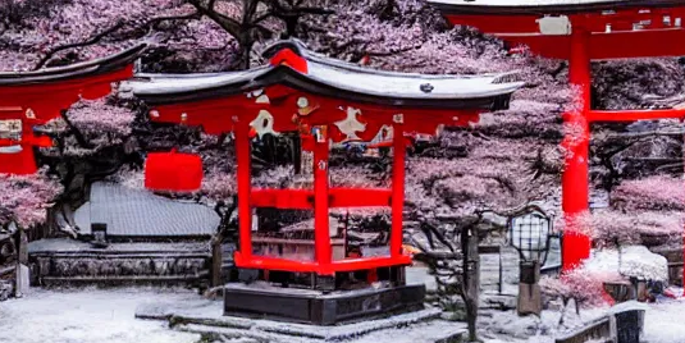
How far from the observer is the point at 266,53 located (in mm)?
11242

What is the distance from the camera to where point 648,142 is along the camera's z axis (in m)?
23.5

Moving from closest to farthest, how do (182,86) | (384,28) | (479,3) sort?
(182,86)
(479,3)
(384,28)

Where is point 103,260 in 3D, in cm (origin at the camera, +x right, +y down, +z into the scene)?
(-505, 188, 1710)

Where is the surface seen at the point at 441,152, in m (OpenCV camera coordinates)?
(1.85, -0.35, 15.98)

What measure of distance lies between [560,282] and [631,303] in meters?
1.09

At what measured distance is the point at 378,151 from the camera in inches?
698

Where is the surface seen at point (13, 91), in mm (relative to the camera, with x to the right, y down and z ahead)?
(-5017, -1224, 12281)

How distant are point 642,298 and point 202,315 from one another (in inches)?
275

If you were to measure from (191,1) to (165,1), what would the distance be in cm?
163

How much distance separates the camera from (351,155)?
17.2m

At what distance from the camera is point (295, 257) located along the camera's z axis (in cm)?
1147

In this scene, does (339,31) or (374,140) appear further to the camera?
(339,31)

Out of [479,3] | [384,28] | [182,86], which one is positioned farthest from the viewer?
[384,28]

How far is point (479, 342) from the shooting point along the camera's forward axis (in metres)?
10.5

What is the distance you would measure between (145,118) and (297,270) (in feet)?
31.1

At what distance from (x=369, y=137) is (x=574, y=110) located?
12.9 feet

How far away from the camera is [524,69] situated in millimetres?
16769

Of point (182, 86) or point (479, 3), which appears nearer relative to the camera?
point (182, 86)

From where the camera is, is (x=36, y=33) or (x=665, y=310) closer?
(x=665, y=310)

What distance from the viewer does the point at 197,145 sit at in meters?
19.2

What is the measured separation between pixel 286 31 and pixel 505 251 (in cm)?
725

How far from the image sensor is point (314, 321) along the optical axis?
423 inches
